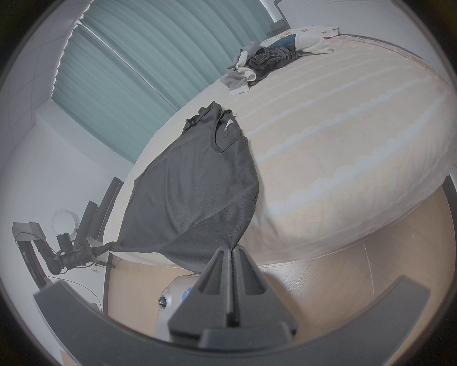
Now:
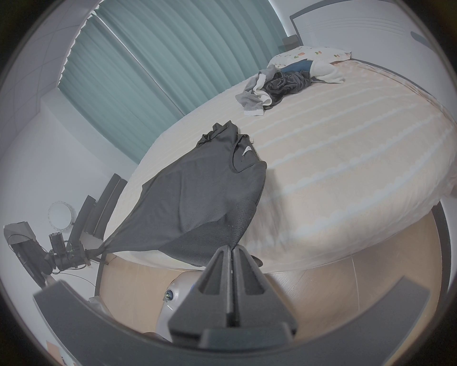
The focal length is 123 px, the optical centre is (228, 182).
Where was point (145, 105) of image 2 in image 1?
[137, 106]
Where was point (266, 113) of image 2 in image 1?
[251, 88]
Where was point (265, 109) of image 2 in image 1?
[250, 85]
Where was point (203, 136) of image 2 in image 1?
[188, 120]
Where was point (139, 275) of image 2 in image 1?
[142, 275]
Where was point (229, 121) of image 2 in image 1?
[213, 102]
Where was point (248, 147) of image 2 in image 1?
[230, 120]
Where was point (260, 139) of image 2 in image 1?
[243, 111]
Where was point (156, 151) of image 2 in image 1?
[150, 148]
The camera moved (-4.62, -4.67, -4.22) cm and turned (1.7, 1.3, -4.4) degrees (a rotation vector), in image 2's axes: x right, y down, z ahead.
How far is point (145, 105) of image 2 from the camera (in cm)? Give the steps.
In image 1: (137, 106)
Lens distortion: too large to triangulate
Depth by eye ≈ 143.8 cm
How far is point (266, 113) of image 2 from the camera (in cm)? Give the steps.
In image 1: (251, 88)
Lens distortion: too large to triangulate
Depth by eye ≈ 41.1 cm
